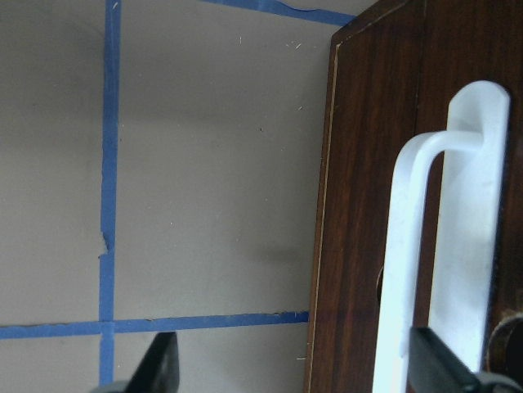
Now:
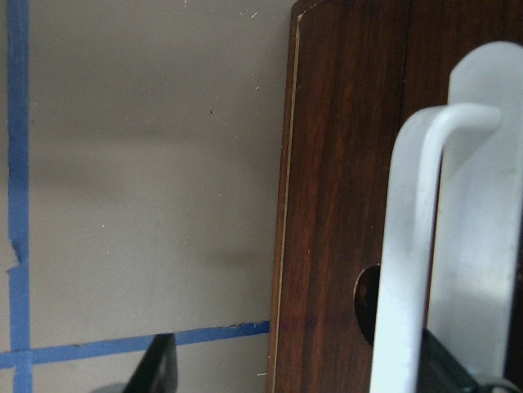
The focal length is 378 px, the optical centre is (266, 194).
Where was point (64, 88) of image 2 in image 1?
[145, 112]
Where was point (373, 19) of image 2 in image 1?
[395, 53]
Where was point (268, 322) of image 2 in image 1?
[307, 313]
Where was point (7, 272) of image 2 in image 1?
[98, 257]
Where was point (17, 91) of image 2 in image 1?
[110, 115]
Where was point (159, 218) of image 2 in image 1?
[216, 218]
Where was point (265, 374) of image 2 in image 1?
[304, 359]
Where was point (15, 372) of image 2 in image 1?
[101, 338]
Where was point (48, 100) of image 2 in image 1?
[132, 122]
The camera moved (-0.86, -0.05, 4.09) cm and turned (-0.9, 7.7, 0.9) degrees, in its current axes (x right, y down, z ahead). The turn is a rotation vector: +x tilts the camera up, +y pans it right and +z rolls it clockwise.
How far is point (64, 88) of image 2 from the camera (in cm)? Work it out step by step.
Match in image 1: (145, 112)
Lens distortion: small
Corrected for the turn = (145, 112) rotated by (0.9, -7.7, -0.9) degrees = (84, 103)
Parallax in x = 84 - 64 = 20 px
Pixels from centre = 84 - 266 = -182 px
Depth = (focal length * move right - pixels from centre * move ahead) / parallax = (378 * (-0.86) - (-182) * 4.09) / 20 = (-325.08 - (-744.38)) / 20 = 419.3 / 20 = 21.0 cm
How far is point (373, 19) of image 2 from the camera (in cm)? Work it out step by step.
Match in image 1: (395, 53)
Lens distortion: small
Corrected for the turn = (395, 53) rotated by (0.9, -7.7, -0.9) degrees = (339, 50)
Parallax in x = 339 - 373 = -34 px
Pixels from centre = 339 - 266 = 73 px
Depth = (focal length * move right - pixels from centre * move ahead) / parallax = (378 * (-0.86) - 73 * 4.09) / (-34) = (-325.08 - 298.57) / (-34) = -623.65 / (-34) = 18.3 cm
